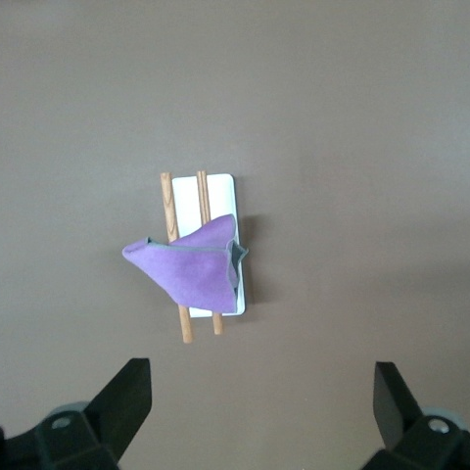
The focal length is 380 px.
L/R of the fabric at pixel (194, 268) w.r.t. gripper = left
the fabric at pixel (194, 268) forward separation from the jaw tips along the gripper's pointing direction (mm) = 358
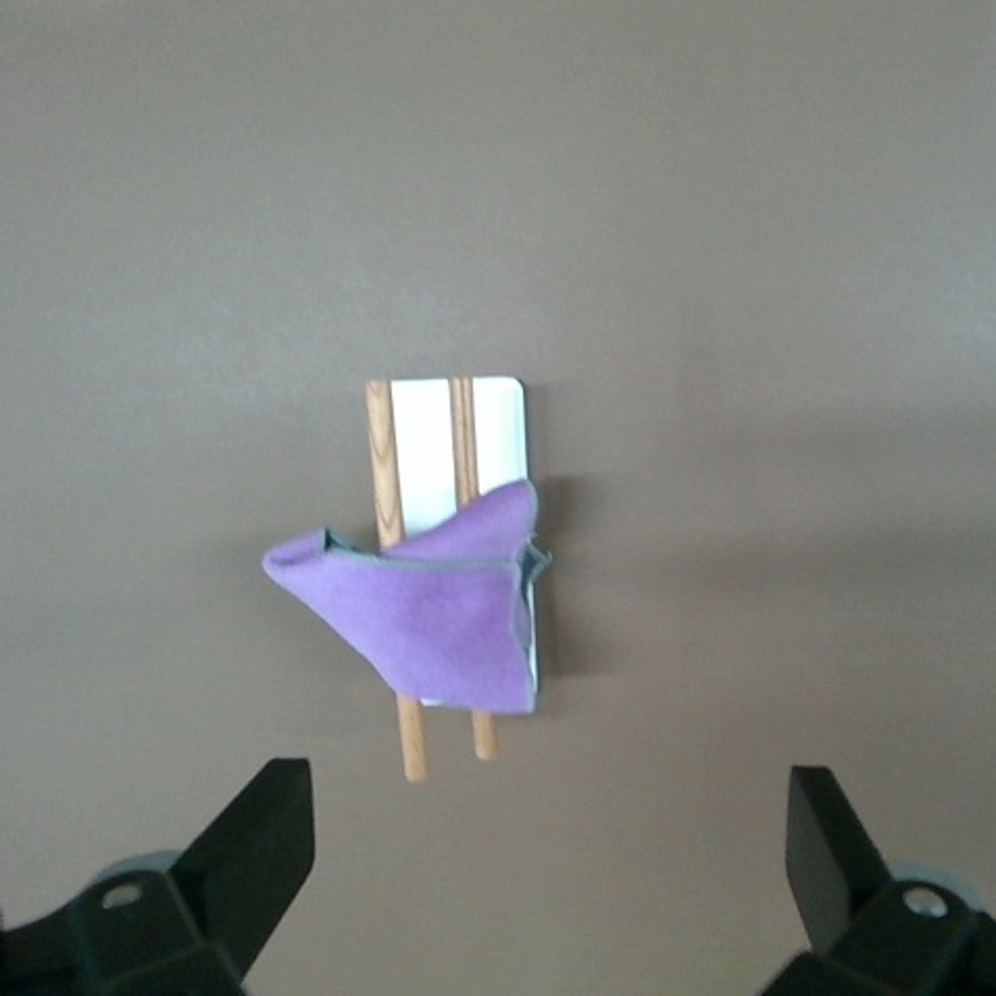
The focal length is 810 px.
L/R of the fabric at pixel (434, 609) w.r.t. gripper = left
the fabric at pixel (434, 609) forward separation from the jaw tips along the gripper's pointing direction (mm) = 303
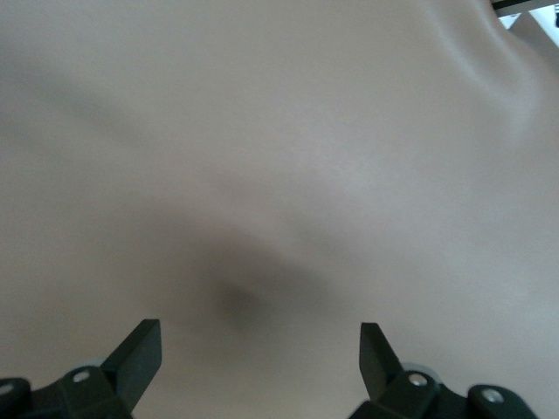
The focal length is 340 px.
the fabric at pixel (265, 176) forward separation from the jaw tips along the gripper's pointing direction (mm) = 268
